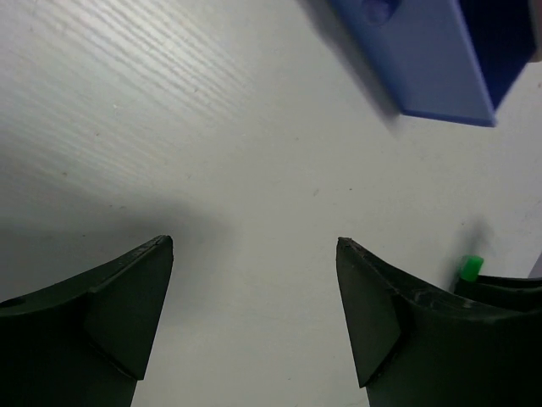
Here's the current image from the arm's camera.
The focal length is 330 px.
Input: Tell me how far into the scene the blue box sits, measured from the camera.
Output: roughly 0.20 meters
